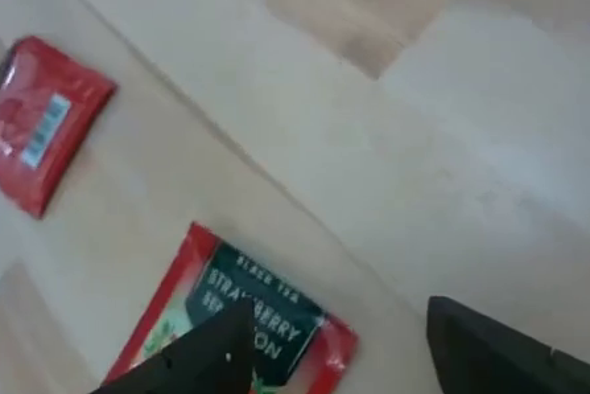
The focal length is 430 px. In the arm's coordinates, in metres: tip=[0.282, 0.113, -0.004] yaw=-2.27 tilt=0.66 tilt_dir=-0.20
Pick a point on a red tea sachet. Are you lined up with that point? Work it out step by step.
Red tea sachet: at (272, 310)
Going straight down, the gripper lands at: (354, 314)
Offset right in the image ≈ -0.024 m
Offset up in the image ≈ 0.002 m
Image right, in the arm's axes = (cos(yaw), sin(yaw)) = (cos(-2.27), sin(-2.27)) = (-0.644, -0.765)
Image up, in the arm's axes = (-sin(yaw), cos(yaw)) = (0.765, -0.644)
Move = offset right * image right + offset up * image up = -0.024 * (-0.644, -0.765) + 0.002 * (0.765, -0.644) = (0.017, 0.017) m
New position = tip + move = (0.282, 0.113) + (0.017, 0.017) = (0.299, 0.130) m
Length of the move = sqrt(0.017^2 + 0.017^2) = 0.024 m
Lined up (within 0.02 m)? 0.024 >= 0.02, so no
